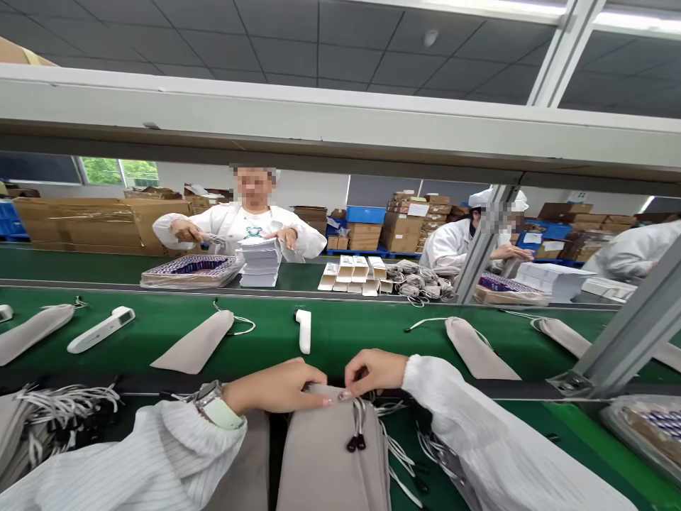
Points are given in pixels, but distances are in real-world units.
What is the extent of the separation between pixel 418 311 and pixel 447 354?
18.8 cm

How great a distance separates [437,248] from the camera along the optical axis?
3.575ft

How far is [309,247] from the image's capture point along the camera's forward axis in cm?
88.4

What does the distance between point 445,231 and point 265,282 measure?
89.6 centimetres

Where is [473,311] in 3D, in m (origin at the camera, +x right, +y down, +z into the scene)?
(0.413, 0.229, 0.722)

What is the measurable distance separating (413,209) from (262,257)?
3135mm

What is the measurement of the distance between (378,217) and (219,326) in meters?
3.256

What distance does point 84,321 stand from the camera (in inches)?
19.26

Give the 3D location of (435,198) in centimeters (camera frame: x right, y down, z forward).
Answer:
(138.0, -110.7, 337.7)

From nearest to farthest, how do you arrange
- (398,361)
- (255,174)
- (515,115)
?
(515,115)
(398,361)
(255,174)

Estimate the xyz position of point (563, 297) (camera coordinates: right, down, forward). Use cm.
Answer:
(76.6, 19.2, 82.3)

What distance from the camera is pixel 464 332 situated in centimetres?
51.8

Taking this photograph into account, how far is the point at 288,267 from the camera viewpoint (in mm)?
1079

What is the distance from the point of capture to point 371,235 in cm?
348.2

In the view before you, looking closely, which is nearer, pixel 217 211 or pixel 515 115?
pixel 515 115

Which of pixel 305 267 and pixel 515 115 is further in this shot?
pixel 305 267

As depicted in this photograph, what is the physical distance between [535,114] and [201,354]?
2.102ft

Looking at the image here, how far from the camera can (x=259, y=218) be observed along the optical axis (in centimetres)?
101.7

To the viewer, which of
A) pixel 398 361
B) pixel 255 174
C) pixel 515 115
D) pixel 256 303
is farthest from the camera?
pixel 255 174

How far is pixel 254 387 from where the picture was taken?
0.217 m

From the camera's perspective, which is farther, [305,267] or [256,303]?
[305,267]

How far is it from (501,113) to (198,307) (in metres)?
0.742

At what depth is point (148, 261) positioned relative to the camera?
1052mm
